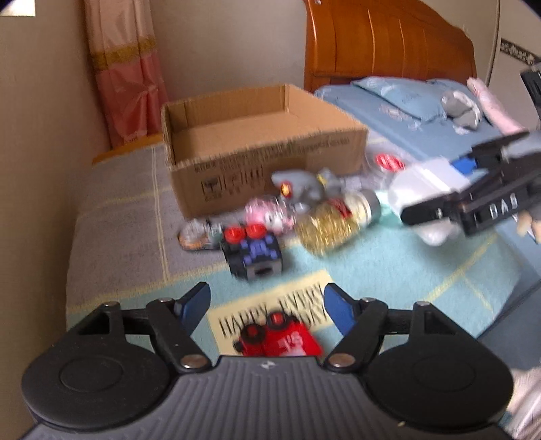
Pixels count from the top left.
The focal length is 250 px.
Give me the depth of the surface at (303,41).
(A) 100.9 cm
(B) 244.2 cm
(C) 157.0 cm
A
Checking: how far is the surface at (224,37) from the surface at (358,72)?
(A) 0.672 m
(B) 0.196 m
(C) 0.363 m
A
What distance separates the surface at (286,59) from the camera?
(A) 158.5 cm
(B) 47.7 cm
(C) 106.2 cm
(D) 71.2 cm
C
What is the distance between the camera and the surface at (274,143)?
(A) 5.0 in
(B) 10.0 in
B
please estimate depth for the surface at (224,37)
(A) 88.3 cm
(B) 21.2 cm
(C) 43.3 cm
A
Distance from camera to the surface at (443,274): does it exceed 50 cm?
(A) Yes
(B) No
B
